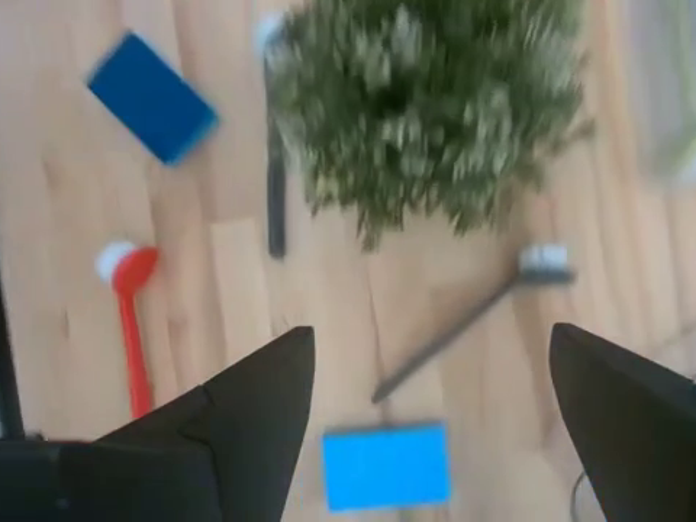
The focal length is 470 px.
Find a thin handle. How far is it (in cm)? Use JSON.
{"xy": [440, 345], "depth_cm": 40.3}
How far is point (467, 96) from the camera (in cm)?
20.8
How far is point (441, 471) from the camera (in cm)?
39.1
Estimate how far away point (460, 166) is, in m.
0.224
